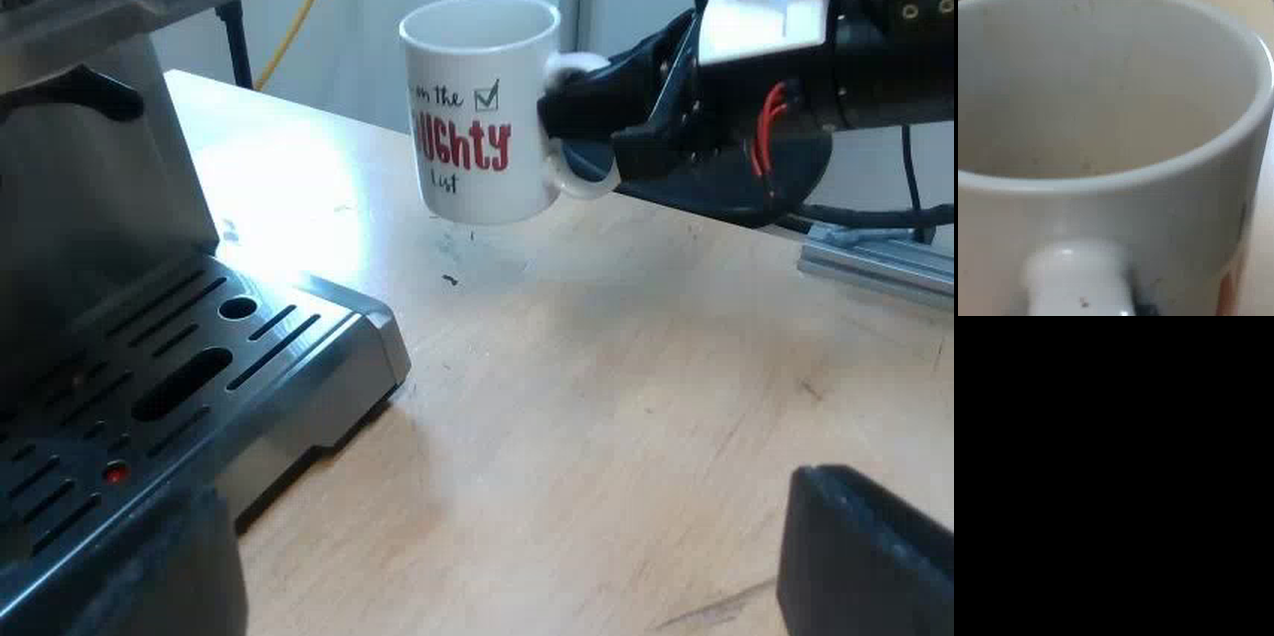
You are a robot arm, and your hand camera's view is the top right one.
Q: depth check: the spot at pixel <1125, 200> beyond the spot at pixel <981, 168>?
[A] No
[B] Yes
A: [A] No
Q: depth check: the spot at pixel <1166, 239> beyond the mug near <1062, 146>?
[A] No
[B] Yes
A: [A] No
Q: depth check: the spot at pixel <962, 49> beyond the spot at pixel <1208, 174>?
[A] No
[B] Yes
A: [B] Yes
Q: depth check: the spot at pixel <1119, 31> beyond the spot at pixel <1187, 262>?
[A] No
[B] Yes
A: [B] Yes
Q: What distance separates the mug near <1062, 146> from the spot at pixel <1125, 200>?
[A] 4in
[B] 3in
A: [B] 3in
